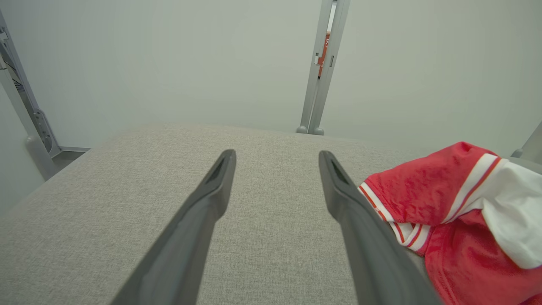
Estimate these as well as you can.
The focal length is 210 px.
The real-world distance between point (57, 95) and point (64, 223) is approximately 77.3 cm.
From where the picture was taken, point (64, 223) is about 22.1 cm away.
With point (105, 174) set to zero depth, point (389, 11) sits at 31.1 cm.
The camera's distance to point (57, 95) is greater than its distance to point (426, 164) by 47.9 cm.
In this image, the depth of point (71, 45) is roughly 63.3 cm.
distance from point (172, 135) to point (105, 174) is roughly 13.6 cm
Between point (71, 45) and point (426, 164), the distance is 97.2 cm.
